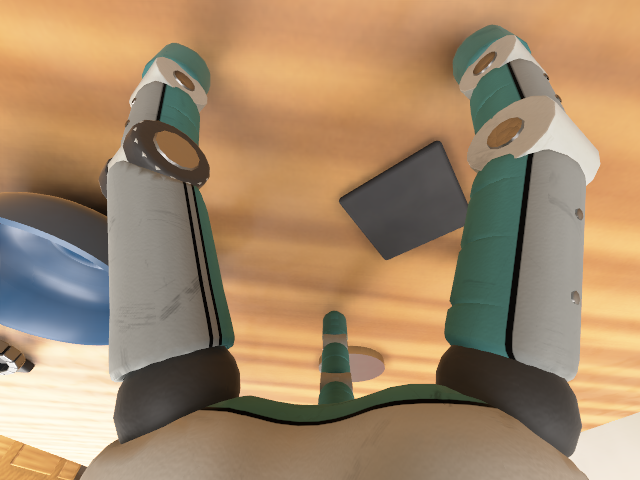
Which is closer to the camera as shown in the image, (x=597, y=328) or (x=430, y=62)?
(x=430, y=62)

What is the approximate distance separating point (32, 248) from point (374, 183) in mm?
214

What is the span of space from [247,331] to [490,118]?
24.3cm

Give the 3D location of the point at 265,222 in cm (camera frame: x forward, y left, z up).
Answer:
(15.9, 3.4, 1.1)

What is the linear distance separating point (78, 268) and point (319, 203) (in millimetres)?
174

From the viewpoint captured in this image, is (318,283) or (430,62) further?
(318,283)

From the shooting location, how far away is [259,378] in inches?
12.45

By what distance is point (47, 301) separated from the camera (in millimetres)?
173

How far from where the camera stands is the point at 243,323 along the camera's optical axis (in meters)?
0.23

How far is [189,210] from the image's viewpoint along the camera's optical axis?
0.05 meters

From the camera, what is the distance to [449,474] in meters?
0.03

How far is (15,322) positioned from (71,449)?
2.546 feet

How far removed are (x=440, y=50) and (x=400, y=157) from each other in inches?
1.74

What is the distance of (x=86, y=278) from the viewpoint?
181 mm

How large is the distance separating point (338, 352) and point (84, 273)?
0.18 metres

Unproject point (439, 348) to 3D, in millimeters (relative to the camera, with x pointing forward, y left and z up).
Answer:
(256, -119, -108)

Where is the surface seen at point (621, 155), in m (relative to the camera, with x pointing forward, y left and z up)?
(0.126, -0.148, 0.041)

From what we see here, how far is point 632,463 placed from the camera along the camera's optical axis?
1.565 feet

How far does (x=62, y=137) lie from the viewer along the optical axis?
128mm

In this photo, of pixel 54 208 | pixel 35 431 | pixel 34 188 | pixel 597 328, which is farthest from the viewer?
pixel 35 431

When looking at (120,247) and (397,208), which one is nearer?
(120,247)

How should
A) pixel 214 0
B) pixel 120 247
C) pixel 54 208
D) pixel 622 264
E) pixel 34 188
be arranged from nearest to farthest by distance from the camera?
pixel 120 247
pixel 214 0
pixel 54 208
pixel 34 188
pixel 622 264

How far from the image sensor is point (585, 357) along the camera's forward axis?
26.1 cm
